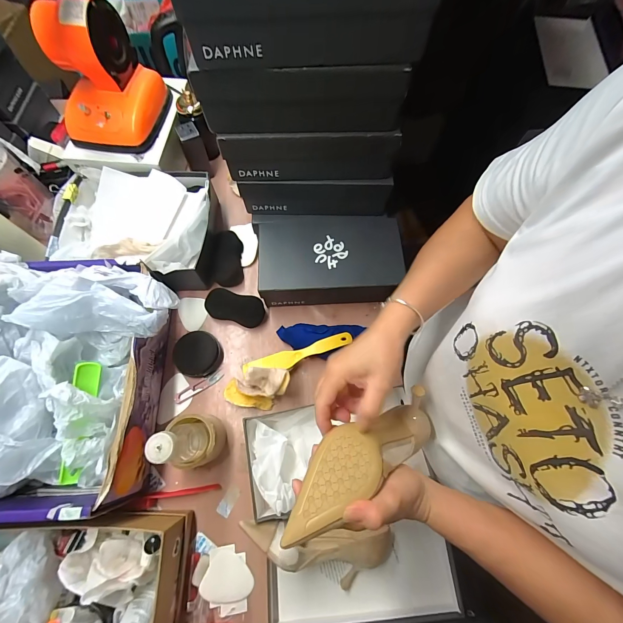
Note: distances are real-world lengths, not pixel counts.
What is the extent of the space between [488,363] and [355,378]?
0.409 feet

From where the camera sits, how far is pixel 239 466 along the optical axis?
565 millimetres

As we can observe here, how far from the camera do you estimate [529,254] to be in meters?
0.23

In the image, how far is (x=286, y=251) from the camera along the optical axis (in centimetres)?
62.0

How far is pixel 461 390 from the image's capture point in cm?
32.0

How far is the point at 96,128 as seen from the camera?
2.108 feet

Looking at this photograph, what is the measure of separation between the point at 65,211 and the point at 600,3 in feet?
4.90

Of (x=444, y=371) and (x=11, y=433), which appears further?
(x=11, y=433)

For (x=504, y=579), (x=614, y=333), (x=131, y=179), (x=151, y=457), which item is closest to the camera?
(x=614, y=333)

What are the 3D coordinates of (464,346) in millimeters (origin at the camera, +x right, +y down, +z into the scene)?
(152, 35, 298)

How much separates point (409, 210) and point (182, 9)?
38.21 inches

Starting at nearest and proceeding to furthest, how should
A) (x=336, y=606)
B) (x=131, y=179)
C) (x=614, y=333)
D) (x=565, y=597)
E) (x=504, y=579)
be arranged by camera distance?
(x=614, y=333) < (x=565, y=597) < (x=504, y=579) < (x=336, y=606) < (x=131, y=179)

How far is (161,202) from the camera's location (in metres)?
0.71

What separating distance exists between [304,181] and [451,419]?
1.510 feet

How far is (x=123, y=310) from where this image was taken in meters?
0.46

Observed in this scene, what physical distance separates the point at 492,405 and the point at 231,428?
0.47 m

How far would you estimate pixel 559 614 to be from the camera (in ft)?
0.85

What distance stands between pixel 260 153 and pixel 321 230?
19.2 centimetres

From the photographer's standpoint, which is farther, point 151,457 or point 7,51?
point 7,51

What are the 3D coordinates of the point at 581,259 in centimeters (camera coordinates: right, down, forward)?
(18.0, -3.5, 20.0)

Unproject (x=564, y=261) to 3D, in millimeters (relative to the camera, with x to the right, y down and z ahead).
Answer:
(176, -35, 209)

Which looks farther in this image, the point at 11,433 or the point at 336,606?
the point at 336,606

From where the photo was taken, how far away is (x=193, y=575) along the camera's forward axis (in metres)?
0.50
